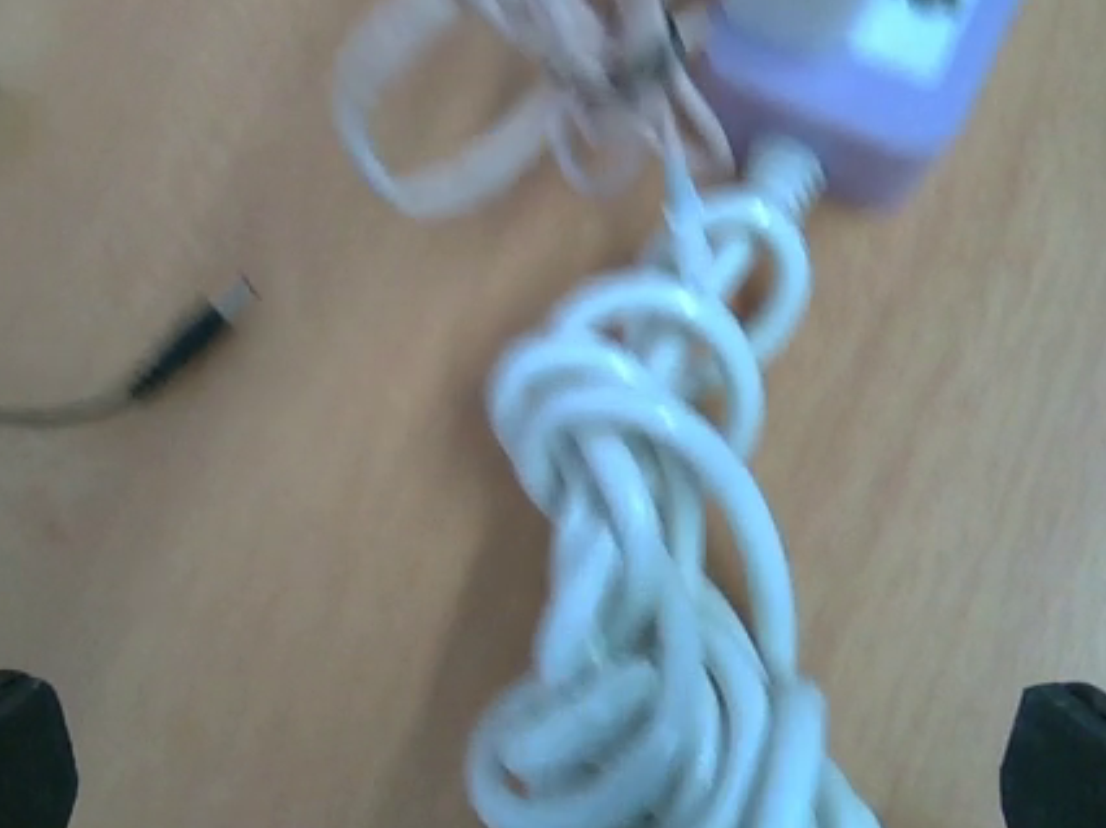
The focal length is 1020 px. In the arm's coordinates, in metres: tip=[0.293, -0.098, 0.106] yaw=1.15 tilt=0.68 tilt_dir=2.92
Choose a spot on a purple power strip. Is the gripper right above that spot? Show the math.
Purple power strip: at (878, 125)
Where the gripper would land: (607, 682)
Gap right in the image ≈ 0.047 m
Gap up in the image ≈ 0.093 m
Image right, in the arm's axes = (cos(yaw), sin(yaw)) = (cos(1.15), sin(1.15)) = (0.408, 0.913)
Image up, in the arm's axes = (-sin(yaw), cos(yaw)) = (-0.913, 0.408)
Move = gap right * image right + gap up * image up = 0.047 * (0.408, 0.913) + 0.093 * (-0.913, 0.408) = (-0.066, 0.081) m
New position = tip + move = (0.293, -0.098) + (-0.066, 0.081) = (0.227, -0.017) m
Distance to move = sqrt((-0.066)^2 + 0.081^2) = 0.104 m
Lined up (within 0.02 m)? 0.104 >= 0.02, so no
